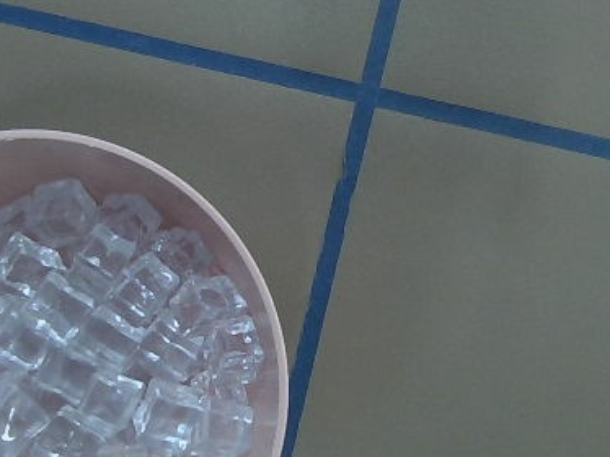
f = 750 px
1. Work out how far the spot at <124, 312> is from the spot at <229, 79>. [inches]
The distance is about 5.4 in.
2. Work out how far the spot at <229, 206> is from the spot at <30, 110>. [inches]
The distance is about 4.5 in.
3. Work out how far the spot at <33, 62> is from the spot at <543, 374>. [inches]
The distance is about 12.1 in.
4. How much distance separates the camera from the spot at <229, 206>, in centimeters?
Estimated at 38.5 cm.
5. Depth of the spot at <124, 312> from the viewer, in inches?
The camera is 12.8 in from the spot at <124, 312>.
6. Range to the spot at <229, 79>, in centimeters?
38.9 cm.
